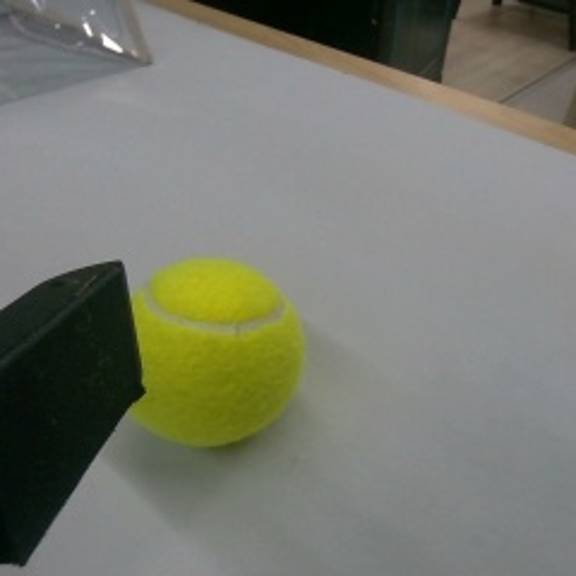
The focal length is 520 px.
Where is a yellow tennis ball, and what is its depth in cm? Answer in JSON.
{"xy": [214, 354], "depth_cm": 15.8}
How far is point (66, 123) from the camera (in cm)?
37.9
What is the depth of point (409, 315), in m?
0.257
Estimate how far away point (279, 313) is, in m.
0.176
